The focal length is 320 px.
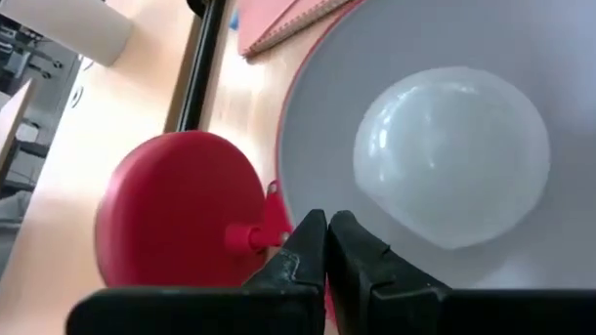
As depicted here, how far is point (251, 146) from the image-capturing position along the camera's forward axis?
358 millimetres

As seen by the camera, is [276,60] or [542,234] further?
[276,60]

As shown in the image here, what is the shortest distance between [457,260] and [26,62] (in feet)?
12.854

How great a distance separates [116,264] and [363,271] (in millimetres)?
176

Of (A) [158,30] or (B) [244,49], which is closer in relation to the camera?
(B) [244,49]

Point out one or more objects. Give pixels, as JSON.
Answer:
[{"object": "white lightbulb", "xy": [452, 157]}, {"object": "white-lined shade", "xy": [570, 50]}]

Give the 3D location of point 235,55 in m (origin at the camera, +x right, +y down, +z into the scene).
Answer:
(-0.087, -0.157, 0.443)

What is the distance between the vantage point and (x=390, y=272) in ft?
0.206

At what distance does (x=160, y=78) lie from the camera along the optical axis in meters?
0.639

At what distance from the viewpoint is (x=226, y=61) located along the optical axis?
453 mm

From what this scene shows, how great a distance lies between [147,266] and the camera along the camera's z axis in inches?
7.72

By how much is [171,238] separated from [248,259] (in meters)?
0.076

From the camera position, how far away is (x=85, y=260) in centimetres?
58.7

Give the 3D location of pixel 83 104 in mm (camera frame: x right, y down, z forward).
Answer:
(-644, -188, 943)

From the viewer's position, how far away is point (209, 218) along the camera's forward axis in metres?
0.238

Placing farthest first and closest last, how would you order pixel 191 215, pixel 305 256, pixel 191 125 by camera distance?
pixel 191 125
pixel 191 215
pixel 305 256

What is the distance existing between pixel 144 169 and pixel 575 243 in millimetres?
253

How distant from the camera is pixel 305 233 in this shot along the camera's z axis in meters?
0.082
